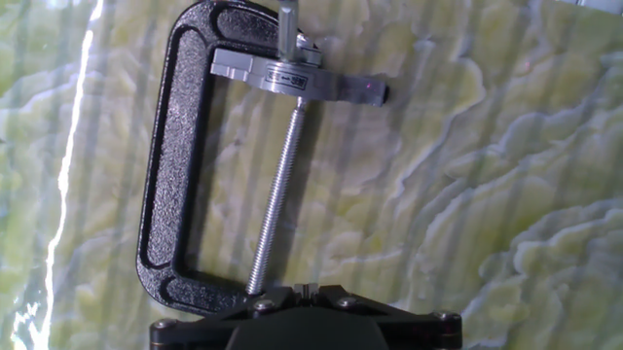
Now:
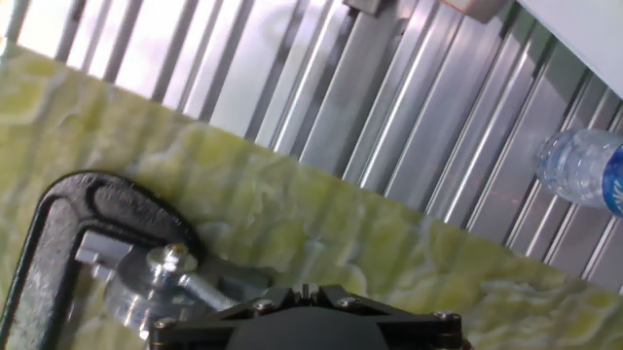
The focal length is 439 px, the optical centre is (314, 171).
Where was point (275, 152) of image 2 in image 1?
out of view
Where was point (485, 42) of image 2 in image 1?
out of view
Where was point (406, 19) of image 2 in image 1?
out of view
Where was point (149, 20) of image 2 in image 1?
out of view
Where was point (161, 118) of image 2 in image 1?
out of view
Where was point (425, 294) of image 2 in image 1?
[544, 78]
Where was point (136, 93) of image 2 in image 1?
out of view
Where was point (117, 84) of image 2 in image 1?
out of view
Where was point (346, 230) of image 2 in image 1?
[454, 24]
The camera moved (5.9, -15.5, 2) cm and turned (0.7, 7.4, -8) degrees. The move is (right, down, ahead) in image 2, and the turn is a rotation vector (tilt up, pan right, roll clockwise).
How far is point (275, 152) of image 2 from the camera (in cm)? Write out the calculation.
Same point in image 1: out of view, so can't triangulate
Depth: about 35.5 cm
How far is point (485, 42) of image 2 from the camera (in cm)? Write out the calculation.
Same point in image 1: out of view, so can't triangulate
Depth: about 35.1 cm
